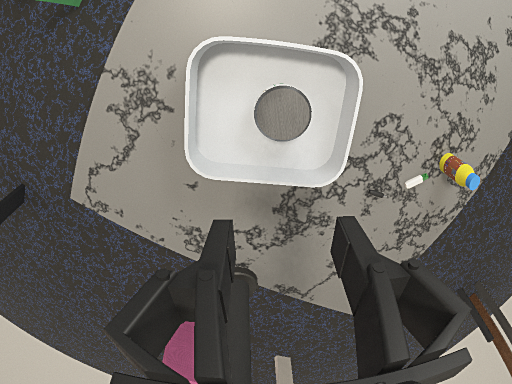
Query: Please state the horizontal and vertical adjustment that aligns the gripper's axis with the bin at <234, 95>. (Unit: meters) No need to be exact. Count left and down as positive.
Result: 0.05, -0.02
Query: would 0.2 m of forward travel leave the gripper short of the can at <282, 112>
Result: yes
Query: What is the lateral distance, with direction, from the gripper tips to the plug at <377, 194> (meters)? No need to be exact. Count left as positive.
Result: -0.22
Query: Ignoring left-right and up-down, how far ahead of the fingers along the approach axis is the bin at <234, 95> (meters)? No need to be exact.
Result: 0.31
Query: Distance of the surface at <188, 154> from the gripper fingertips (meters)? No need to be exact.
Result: 0.28
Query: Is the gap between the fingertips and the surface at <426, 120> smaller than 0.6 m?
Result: yes
